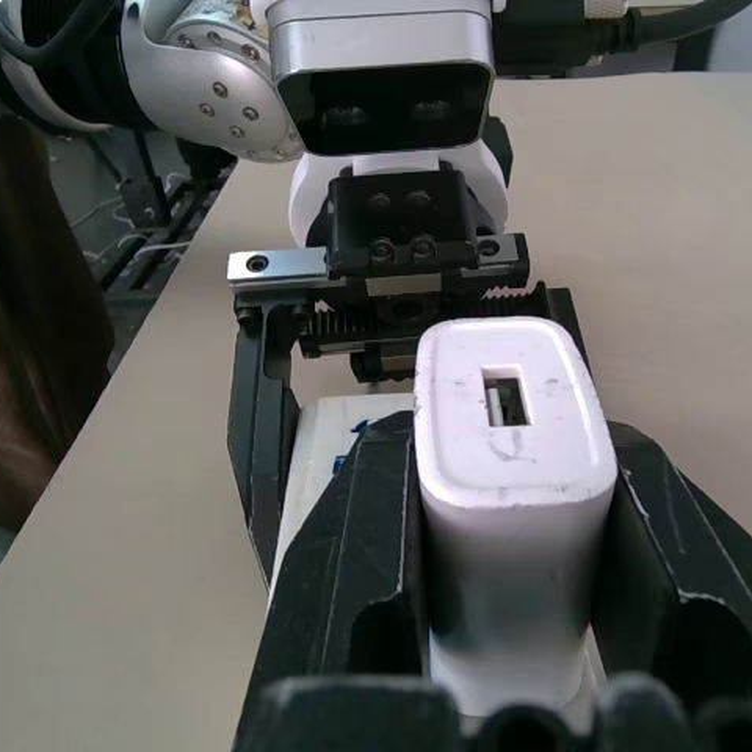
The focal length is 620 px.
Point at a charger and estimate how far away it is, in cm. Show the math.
Position in the image: (511, 472)
Edges: (429, 523), (607, 517)
Apparent size = √((607 − 429)² + (523 − 517)²) = 178 px
Actual size ≈ 2.0 cm
Depth = focal length × actual size ÷ apparent size = 620 × 2.0 ÷ 178 = 7.0 cm
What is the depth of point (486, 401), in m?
0.080
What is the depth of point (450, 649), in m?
0.081
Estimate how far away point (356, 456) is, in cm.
7.7
